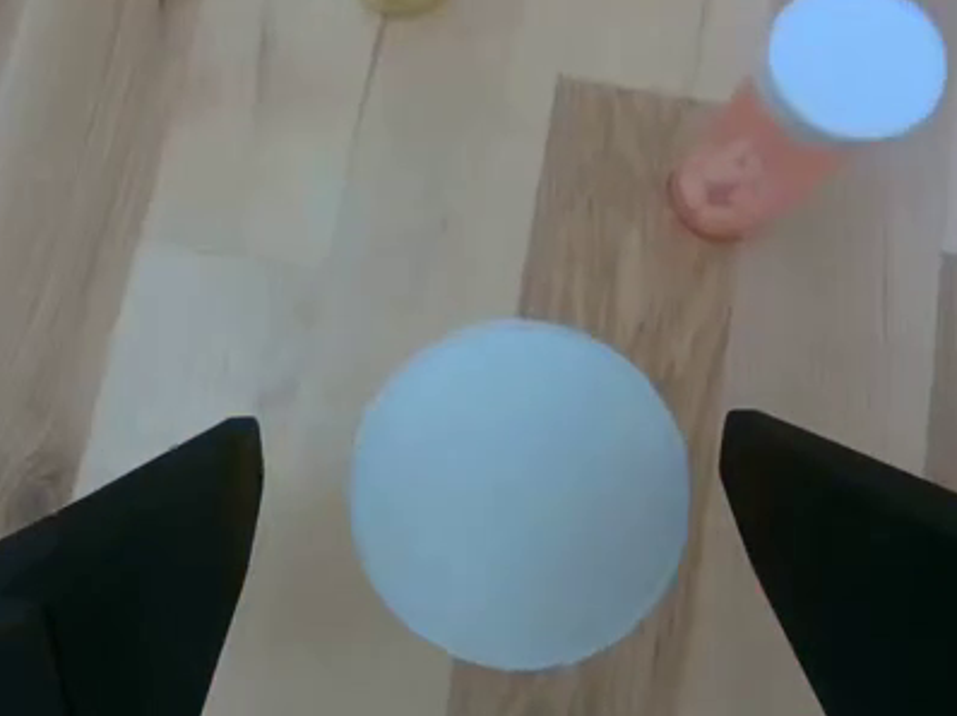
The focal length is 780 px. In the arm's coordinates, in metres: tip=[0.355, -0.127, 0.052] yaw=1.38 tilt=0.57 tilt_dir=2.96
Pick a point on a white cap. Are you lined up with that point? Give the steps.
White cap: pixel (522, 496)
Going straight down, the gripper lands at: (488, 448)
Gap right in the image ≈ 0.004 m
Gap up in the image ≈ -0.006 m
Image right, in the arm's axes = (cos(yaw), sin(yaw)) = (cos(1.38), sin(1.38)) = (0.190, 0.982)
Image up, in the arm's axes = (-sin(yaw), cos(yaw)) = (-0.982, 0.190)
Move = gap right × image right + gap up × image up = 0.004 × (0.190, 0.982) + (-0.006) × (-0.982, 0.190) = (0.007, 0.003) m
Target = tip + move = (0.355, -0.127) + (0.007, 0.003) = (0.362, -0.124) m
Length of the move = √(0.007² + 0.003²) = 0.008 m
Lined up (within 0.02 m)? 0.008 < 0.02, so yes
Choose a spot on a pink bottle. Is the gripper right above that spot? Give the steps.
Pink bottle: pixel (770, 140)
Going straight down, the gripper lands at: (488, 448)
Gap right in the image ≈ 0.048 m
Gap up in the image ≈ 0.050 m
Image right, in the arm's axes = (cos(yaw), sin(yaw)) = (cos(1.38), sin(1.38)) = (0.190, 0.982)
Image up, in the arm's axes = (-sin(yaw), cos(yaw)) = (-0.982, 0.190)
Move = gap right × image right + gap up × image up = 0.048 × (0.190, 0.982) + 0.050 × (-0.982, 0.190) = (-0.040, 0.057) m
Target = tip + move = (0.355, -0.127) + (-0.040, 0.057) = (0.315, -0.070) m
Length of the move = √((-0.040)² + 0.057²) = 0.070 m
Lined up (within 0.02 m)? 0.070 ≥ 0.02, so no
